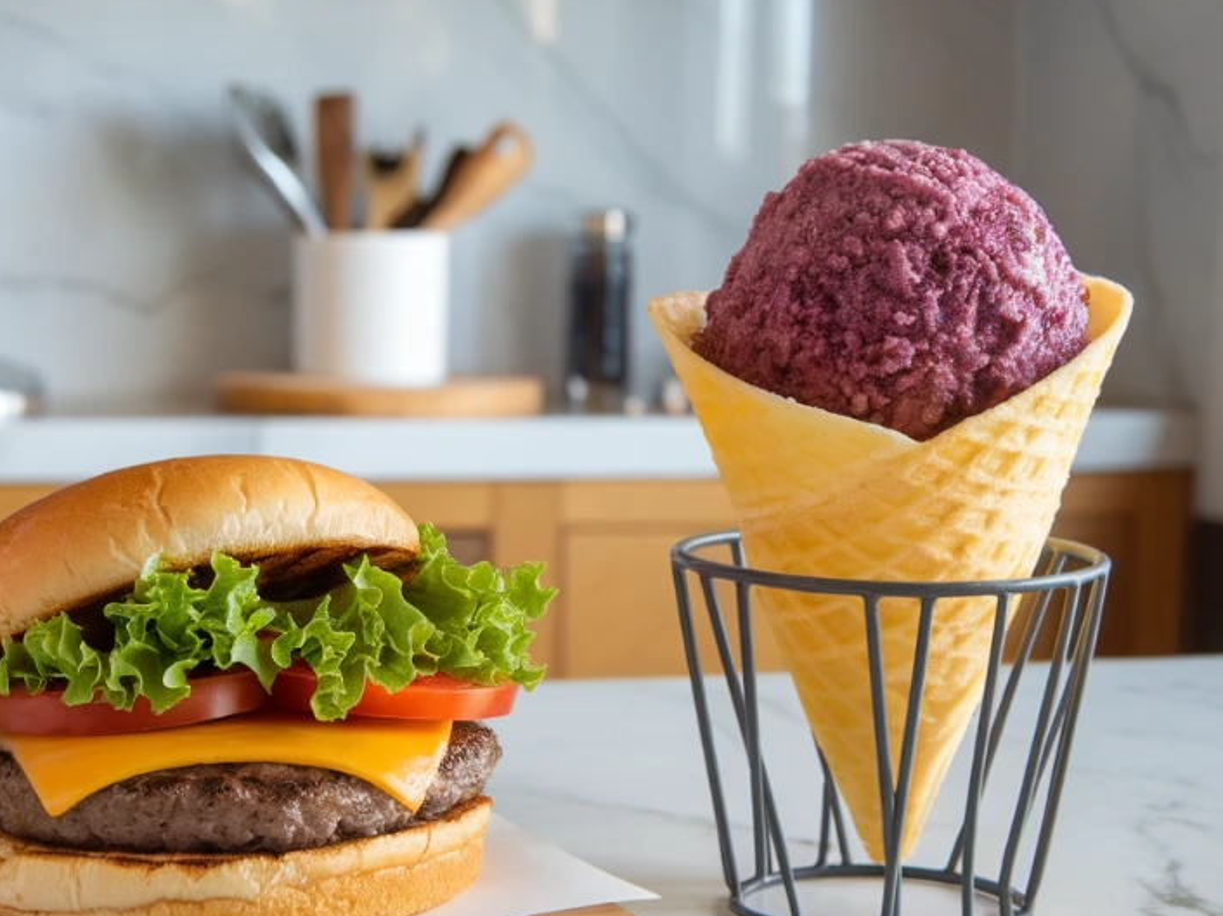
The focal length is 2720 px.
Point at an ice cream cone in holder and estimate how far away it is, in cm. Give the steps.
Pixel: (892, 537)
Edge pixels: (872, 854), (898, 433)
Span in the image = √((898 - 872)² + (854 - 433)²) = 422 px
Real span ≈ 8.2 cm
Distance = focal length · real span / span in the image = 2720 · 8.2 / 422 = 52.9 cm
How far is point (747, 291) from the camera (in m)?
0.535
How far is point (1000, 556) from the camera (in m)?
0.535
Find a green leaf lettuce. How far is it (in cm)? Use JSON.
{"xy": [269, 639], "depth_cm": 53.2}
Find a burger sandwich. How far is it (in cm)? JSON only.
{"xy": [219, 705], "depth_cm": 53.4}
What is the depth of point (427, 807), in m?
0.537
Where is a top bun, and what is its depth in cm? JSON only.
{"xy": [170, 525], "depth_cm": 52.7}
